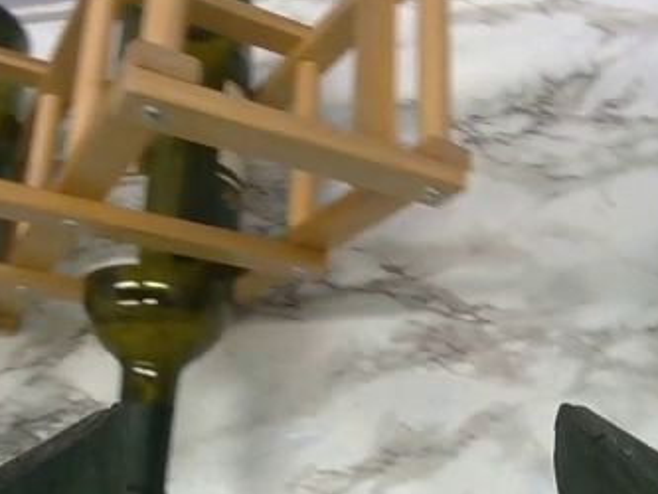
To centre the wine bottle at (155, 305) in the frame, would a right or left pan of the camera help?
left
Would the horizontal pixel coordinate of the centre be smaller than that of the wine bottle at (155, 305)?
no
